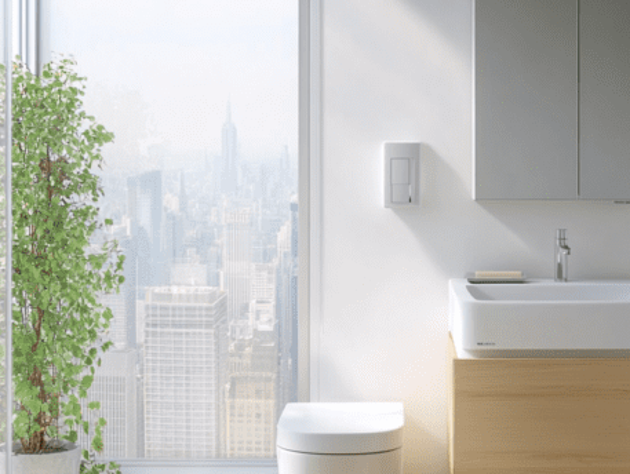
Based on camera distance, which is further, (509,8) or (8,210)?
(509,8)

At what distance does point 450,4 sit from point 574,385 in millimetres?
1372

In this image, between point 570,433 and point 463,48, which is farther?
point 463,48

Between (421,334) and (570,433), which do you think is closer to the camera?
(570,433)

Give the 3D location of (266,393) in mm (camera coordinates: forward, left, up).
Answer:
(3727, 178, -579)

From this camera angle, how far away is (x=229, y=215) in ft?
12.2

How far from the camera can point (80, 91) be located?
133 inches

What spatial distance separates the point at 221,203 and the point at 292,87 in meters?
0.50

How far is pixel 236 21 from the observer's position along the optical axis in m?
3.70

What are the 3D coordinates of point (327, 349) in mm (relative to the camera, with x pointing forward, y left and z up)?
(3528, -43, -393)

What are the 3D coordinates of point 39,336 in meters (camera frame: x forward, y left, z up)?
(3.32, 0.90, -0.33)

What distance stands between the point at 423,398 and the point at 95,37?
5.77ft

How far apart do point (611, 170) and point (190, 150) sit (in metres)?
1.49

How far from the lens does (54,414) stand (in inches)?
133

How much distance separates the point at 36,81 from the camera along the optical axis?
3.35 meters

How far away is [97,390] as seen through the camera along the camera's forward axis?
3726 mm

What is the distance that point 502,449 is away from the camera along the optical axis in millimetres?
2952

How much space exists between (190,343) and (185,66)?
3.33ft

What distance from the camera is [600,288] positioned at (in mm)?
3323

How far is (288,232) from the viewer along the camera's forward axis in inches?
147

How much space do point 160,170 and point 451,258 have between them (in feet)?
3.65
